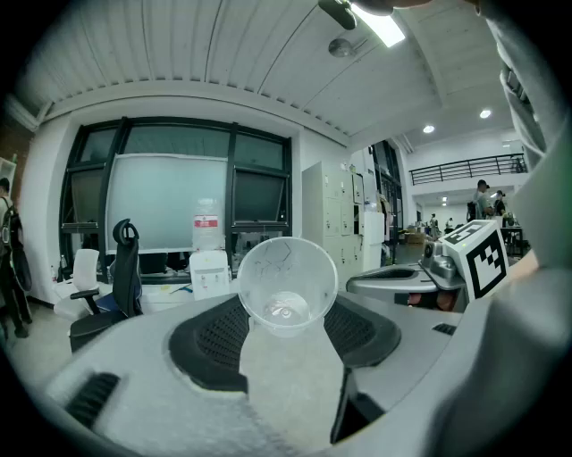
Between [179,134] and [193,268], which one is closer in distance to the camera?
[193,268]

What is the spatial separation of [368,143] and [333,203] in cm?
173.1

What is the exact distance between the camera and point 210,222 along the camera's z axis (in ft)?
3.346

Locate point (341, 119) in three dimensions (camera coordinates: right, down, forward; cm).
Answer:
(100.0, -193.1, 190.7)

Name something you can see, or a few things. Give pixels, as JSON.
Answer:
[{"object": "cup", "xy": [286, 285]}]

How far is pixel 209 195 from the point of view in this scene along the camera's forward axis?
5.197 ft

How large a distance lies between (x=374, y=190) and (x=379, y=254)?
1.139 metres

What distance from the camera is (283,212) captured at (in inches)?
85.39

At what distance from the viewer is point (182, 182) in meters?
1.410

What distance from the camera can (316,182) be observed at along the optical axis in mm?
1579

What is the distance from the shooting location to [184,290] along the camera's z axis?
1181 millimetres

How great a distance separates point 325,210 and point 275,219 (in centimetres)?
94.7

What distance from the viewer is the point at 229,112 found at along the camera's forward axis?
4.655 ft

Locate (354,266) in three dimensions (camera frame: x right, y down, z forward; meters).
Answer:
(0.984, 0.558, 1.765)

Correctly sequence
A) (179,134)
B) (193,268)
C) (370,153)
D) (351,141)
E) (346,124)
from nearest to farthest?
(193,268) → (179,134) → (346,124) → (351,141) → (370,153)

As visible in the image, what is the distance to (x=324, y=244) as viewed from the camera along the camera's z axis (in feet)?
4.903

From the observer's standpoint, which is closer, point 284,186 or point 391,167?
point 284,186

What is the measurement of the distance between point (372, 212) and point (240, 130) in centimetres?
237.4
